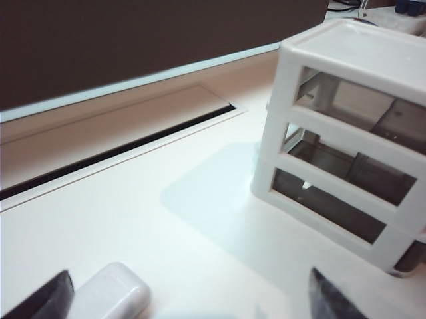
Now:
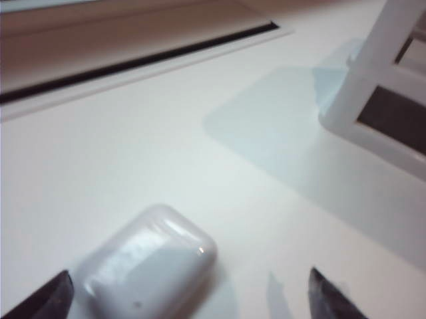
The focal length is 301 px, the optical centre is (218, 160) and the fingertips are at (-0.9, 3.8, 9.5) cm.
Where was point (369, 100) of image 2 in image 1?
[275, 176]
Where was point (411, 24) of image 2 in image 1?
[282, 130]
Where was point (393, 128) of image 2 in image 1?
[293, 195]
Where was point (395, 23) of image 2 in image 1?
[273, 129]
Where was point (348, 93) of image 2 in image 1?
[260, 171]
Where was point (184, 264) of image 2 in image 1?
[125, 301]
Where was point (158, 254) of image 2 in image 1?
[108, 296]
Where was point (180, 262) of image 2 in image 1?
[122, 300]
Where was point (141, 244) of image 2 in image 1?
[98, 290]
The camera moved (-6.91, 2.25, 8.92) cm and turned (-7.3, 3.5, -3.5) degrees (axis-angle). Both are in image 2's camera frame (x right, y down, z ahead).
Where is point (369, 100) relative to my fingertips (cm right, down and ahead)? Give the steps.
In image 1: (275, 176)
Lens distortion: small
With the camera's turn undone = (275, 176) rotated by (7.3, -3.5, 3.5) degrees = (256, 141)
Parallax in x = 256 - 369 = -113 px
Pixels from centre = 256 - 218 = 38 px
Depth = (focal length × move right - pixels from centre × move ahead) / parallax = (301 × (-6.91) - 38 × 8.92) / (-113) = (-2079.91 - 338.96) / (-113) = -2418.87 / (-113) = 21.4 cm
Right of the camera ≈ 10.6 cm
Down from the camera ≈ -4.2 cm
Offset = (right, down, depth) - fingertips = (10.6, -4.2, 21.4) - (-0.9, 3.8, 9.5) = (11.5, -8.0, 11.9) cm
If I closed now, would that point be between the fingertips? no
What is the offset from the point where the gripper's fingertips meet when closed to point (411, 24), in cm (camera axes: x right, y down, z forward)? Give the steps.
In image 1: (282, 130)
Lens distortion: small
With the camera's turn undone = (282, 130) rotated by (7.3, -3.5, 3.5) degrees = (267, 95)
Parallax in x = 267 - 411 = -144 px
Pixels from centre = 267 - 218 = 49 px
Depth = (focal length × move right - pixels from centre × move ahead) / parallax = (301 × (-6.91) - 49 × 8.92) / (-144) = (-2079.91 - 437.08) / (-144) = -2516.99 / (-144) = 17.5 cm
Right of the camera = (x - centre x) × depth / focal length = (411 - 218) × 17.5 / 301 = 11.2 cm
Down from the camera = (y - centre y) × depth / focal length = (24 - 160) × 17.5 / 301 = -7.9 cm
Offset = (right, down, depth) - fingertips = (11.2, -7.9, 17.5) - (-0.9, 3.8, 9.5) = (12.1, -11.7, 8.0) cm
If I closed now, would that point be between the fingertips? no
